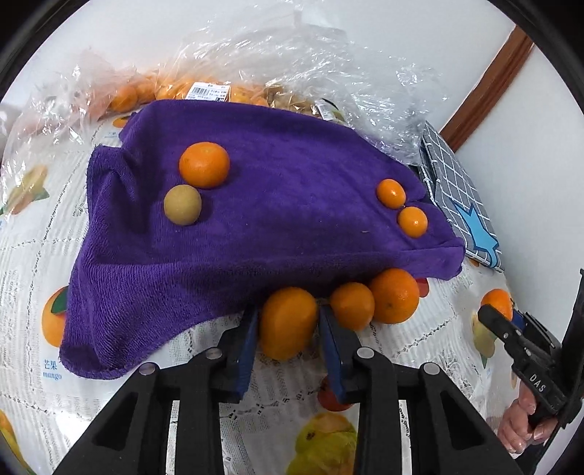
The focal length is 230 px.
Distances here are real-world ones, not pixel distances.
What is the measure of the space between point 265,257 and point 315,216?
6.4 cm

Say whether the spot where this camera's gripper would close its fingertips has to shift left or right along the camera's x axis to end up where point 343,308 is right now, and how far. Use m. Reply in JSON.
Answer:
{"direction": "right", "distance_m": 0.033}

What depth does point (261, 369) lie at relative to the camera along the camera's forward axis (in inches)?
4.50

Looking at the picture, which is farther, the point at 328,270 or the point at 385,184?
the point at 385,184

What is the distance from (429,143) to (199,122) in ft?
1.251

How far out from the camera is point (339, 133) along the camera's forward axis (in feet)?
0.871

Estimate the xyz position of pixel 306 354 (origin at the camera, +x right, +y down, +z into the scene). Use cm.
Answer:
(1.1, 6.1, 12.7)

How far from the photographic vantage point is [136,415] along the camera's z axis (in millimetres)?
42

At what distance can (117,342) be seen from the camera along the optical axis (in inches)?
3.11

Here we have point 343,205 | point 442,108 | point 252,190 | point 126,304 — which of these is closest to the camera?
point 126,304

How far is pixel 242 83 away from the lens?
24.5 centimetres

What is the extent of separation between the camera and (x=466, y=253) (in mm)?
261

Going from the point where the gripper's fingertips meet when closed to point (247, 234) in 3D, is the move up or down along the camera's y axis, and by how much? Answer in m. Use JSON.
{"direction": "up", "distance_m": 0.048}

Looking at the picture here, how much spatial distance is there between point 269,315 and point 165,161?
16.2cm

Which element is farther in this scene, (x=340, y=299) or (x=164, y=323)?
(x=340, y=299)

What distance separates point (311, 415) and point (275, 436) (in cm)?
2.5

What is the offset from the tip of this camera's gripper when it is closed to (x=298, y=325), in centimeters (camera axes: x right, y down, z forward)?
(0.5, 0.1, -2.0)

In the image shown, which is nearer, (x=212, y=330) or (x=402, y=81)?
(x=212, y=330)

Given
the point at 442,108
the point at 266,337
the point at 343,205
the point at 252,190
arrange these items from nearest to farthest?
1. the point at 266,337
2. the point at 252,190
3. the point at 343,205
4. the point at 442,108

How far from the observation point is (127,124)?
0.557 feet

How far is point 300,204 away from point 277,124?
122 mm

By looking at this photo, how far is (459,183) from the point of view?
1.168ft

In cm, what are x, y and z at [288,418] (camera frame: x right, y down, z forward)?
(0.0, 9.2, 10.1)

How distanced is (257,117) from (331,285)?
206 millimetres

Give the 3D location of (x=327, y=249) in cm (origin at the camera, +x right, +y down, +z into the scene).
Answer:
(3.1, -0.3, 17.3)

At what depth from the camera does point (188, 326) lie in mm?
112

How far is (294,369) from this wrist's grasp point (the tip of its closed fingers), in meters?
0.035
